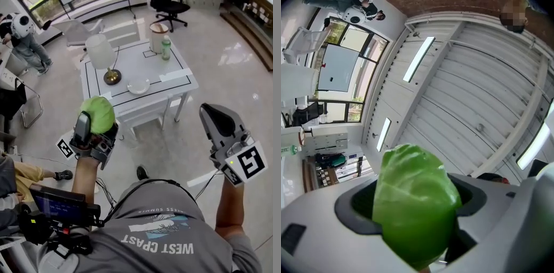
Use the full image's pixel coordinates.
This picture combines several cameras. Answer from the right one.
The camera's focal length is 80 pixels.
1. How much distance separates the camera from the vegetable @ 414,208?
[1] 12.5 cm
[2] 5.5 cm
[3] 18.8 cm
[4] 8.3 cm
2
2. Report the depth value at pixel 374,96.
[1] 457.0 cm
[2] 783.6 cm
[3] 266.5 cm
3
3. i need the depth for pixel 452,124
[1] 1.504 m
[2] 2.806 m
1
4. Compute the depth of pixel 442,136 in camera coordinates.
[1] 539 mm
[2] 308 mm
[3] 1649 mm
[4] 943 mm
3
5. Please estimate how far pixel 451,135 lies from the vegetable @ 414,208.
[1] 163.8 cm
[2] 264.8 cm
1
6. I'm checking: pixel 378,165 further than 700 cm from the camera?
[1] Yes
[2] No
2
